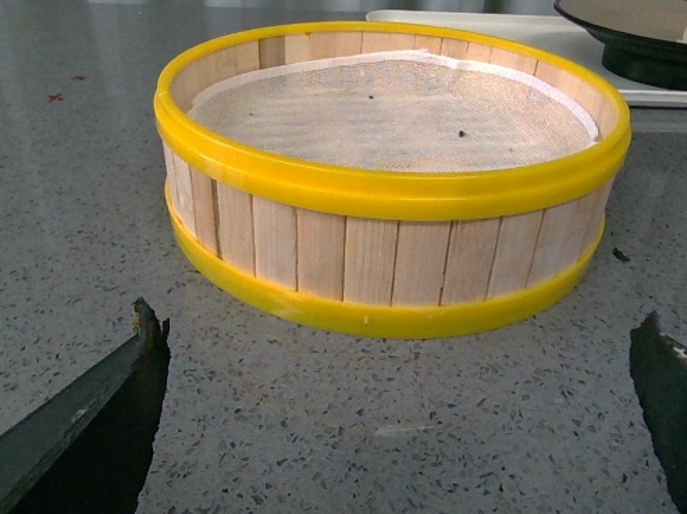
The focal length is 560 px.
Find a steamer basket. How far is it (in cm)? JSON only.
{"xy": [331, 247], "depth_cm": 19.3}
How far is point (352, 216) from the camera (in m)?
0.183
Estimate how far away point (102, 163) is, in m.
0.322
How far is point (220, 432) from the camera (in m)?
0.171
